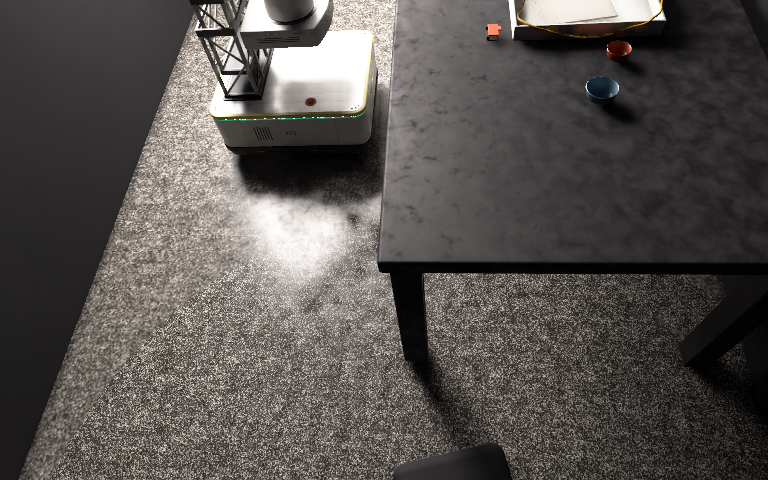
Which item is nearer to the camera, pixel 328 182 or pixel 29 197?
pixel 29 197

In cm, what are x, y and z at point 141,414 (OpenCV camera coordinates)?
(-83.7, 60.2, 188.9)

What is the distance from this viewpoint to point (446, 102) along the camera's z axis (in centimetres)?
151.7

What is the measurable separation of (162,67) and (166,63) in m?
0.052

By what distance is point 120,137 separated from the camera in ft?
7.801

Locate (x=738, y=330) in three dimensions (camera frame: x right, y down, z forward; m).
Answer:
(0.994, 0.254, 1.534)

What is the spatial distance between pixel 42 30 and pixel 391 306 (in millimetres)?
1570

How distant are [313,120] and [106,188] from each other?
0.913 meters

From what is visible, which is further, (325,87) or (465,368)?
(325,87)

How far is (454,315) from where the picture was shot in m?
1.976

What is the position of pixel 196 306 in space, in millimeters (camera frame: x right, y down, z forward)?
(-717, 254, 2093)

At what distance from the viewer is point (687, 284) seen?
77.02 inches

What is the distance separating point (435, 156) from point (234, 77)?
1267 millimetres

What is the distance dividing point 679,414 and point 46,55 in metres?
2.452

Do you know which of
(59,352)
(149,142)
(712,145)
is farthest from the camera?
(149,142)

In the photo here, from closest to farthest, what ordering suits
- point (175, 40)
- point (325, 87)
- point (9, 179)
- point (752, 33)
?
point (752, 33), point (9, 179), point (325, 87), point (175, 40)

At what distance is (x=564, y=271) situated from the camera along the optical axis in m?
1.244

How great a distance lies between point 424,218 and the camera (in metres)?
1.319

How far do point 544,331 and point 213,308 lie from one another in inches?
48.16

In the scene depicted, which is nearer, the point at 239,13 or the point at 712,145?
the point at 712,145

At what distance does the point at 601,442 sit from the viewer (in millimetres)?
1706

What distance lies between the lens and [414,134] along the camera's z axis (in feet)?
4.808

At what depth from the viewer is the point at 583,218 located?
1278 mm
